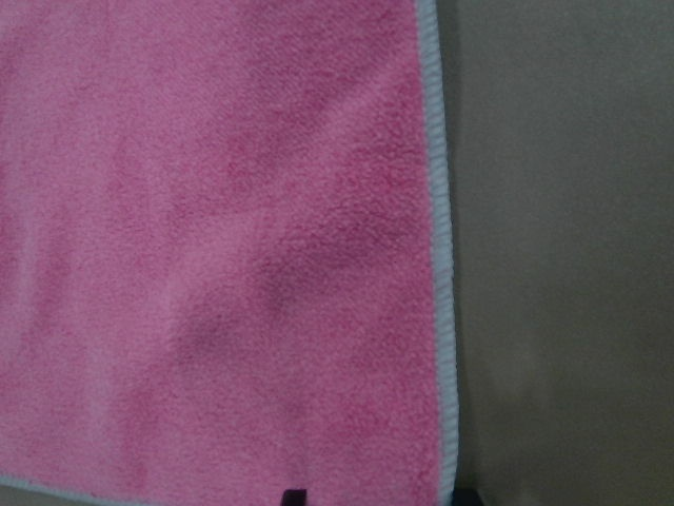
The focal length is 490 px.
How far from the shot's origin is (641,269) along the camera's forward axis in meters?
0.13

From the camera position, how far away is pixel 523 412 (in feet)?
0.47

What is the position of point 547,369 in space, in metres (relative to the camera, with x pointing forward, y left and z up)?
(0.140, -0.061, -0.034)

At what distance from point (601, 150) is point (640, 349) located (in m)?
0.06

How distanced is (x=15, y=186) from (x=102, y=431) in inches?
4.62

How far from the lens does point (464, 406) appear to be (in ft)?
0.49

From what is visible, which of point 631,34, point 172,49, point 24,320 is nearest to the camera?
point 631,34

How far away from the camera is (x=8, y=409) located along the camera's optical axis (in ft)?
0.74

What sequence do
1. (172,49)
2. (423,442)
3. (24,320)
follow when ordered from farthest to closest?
1. (24,320)
2. (172,49)
3. (423,442)

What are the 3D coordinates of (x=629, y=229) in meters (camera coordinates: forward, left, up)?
(0.132, -0.079, 0.006)

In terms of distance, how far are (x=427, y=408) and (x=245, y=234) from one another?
8.4 centimetres

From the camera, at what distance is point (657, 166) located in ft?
0.42

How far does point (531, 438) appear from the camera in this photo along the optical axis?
0.14m

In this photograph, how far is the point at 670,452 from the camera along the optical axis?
0.13 metres

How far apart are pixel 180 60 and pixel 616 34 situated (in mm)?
146

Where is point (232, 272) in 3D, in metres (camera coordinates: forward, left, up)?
(0.173, 0.037, -0.008)

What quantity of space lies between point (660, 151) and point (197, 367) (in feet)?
0.53

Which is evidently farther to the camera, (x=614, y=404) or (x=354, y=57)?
(x=354, y=57)

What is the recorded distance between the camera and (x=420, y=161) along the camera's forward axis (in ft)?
0.49

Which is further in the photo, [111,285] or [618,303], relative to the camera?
[111,285]

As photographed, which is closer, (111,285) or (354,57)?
(354,57)

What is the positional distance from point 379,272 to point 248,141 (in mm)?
67

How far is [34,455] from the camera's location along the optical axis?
22.1cm
